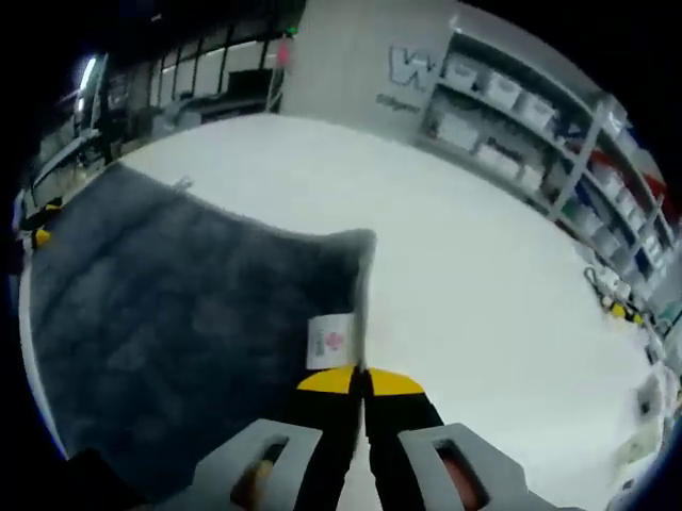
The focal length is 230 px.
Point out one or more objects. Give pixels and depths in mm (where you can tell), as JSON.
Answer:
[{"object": "towel", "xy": [181, 309], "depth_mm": 134}, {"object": "white label", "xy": [331, 341]}, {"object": "white table", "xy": [480, 287], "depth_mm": 240}]

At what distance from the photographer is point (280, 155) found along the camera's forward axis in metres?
0.41

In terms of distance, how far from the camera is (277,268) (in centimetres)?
19.0

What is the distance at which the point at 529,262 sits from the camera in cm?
33.2

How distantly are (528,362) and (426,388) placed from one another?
0.440ft

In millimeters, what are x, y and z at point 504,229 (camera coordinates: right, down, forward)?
(317, -75, 404)

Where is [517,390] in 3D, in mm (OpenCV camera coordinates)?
(151, 117, 146)

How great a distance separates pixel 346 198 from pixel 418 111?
239.8 cm

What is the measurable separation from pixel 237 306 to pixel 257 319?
20mm

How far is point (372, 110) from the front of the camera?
2128 mm

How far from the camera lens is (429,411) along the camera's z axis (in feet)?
0.22

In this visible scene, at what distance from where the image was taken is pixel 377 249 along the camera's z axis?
0.24 m

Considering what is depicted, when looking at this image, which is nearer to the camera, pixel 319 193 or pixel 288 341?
pixel 288 341

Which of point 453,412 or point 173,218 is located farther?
point 173,218

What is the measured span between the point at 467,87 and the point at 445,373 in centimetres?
219.5

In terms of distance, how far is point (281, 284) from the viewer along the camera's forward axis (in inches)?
7.04

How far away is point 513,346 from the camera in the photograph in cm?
18.4
